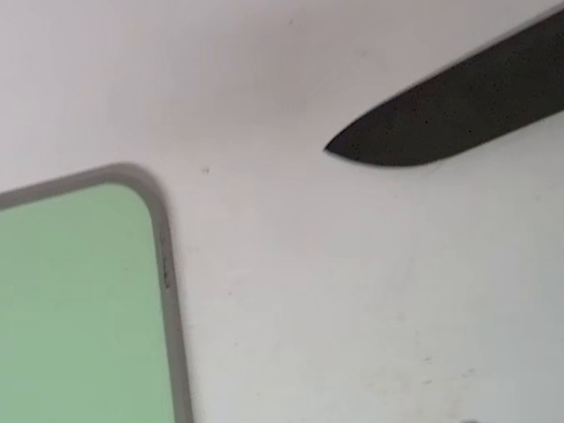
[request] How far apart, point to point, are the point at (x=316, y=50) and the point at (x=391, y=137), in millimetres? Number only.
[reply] 55
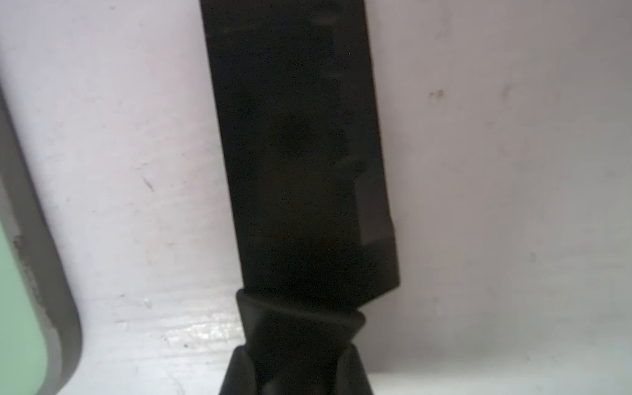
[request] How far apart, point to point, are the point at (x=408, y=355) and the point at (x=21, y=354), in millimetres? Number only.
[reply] 138
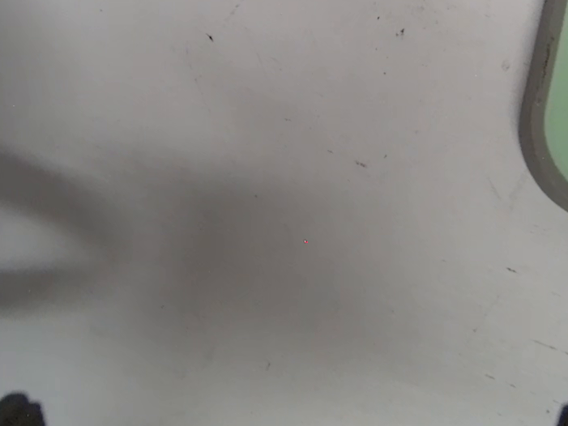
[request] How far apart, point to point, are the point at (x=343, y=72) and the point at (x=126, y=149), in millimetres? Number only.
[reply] 81
